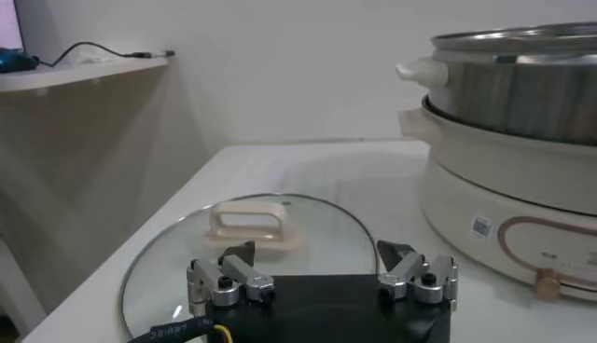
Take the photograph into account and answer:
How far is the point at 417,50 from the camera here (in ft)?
1.968

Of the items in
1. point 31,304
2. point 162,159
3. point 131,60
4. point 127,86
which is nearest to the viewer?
point 131,60

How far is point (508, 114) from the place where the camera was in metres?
0.242

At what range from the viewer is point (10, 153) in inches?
33.26

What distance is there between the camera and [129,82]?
71.5 centimetres

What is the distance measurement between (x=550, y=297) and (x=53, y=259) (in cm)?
127.9

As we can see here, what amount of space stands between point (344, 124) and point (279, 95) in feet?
0.521

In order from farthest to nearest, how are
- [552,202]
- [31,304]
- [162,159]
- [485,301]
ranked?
[31,304]
[162,159]
[485,301]
[552,202]

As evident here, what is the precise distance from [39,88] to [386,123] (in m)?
0.598

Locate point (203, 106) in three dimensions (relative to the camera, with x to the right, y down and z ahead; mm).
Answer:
(-228, -158, 715)

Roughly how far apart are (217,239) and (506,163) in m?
0.303

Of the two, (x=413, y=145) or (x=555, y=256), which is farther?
(x=413, y=145)

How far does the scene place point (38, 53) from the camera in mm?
721

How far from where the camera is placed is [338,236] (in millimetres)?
381

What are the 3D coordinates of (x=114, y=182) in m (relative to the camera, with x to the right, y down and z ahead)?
(-0.514, 0.021, 0.836)

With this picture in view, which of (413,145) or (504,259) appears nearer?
(504,259)

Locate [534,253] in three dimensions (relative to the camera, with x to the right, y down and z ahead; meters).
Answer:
(0.202, 0.068, 0.264)

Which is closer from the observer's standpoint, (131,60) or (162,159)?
(131,60)

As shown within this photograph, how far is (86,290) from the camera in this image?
33.6cm

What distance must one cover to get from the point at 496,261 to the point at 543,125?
0.449 ft

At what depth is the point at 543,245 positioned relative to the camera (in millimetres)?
257

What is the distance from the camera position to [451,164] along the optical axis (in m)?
0.314

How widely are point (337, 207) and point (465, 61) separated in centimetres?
24.2
